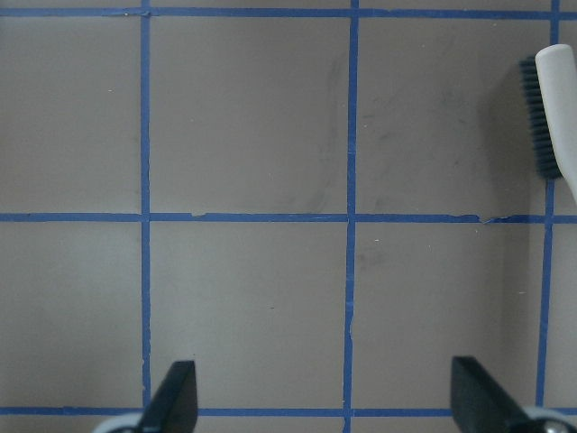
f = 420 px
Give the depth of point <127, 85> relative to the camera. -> 0.487 metres
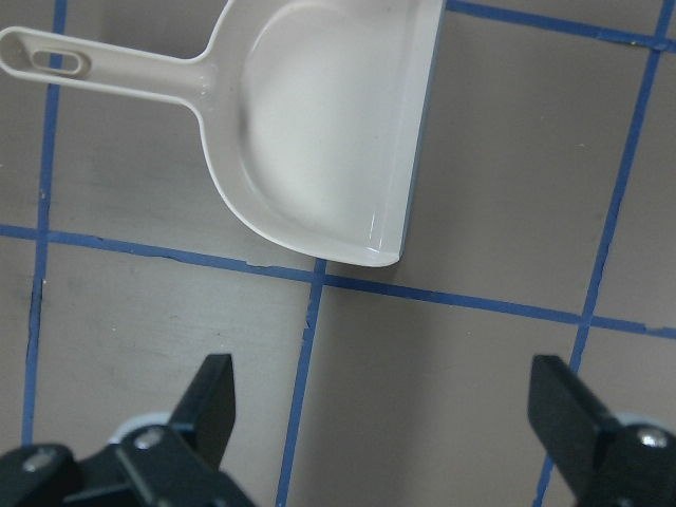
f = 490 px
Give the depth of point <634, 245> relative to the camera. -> 0.424 metres
